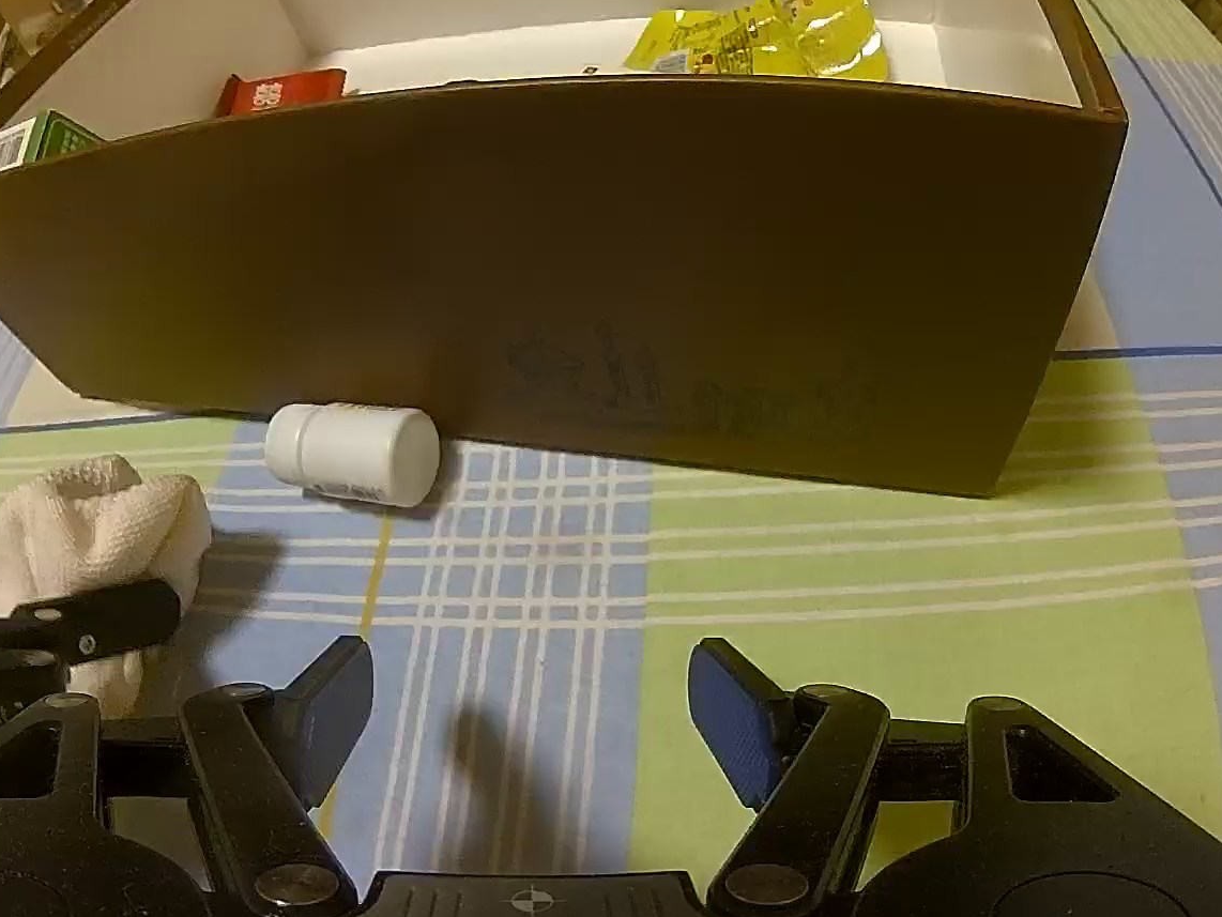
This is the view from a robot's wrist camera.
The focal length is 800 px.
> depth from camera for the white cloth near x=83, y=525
19.0 cm
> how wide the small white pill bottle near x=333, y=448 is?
2.6 cm
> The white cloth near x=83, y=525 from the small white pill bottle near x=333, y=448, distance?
7.3 cm
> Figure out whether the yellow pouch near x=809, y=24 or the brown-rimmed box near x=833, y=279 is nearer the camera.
the brown-rimmed box
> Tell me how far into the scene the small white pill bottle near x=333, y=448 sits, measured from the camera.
21.6 cm
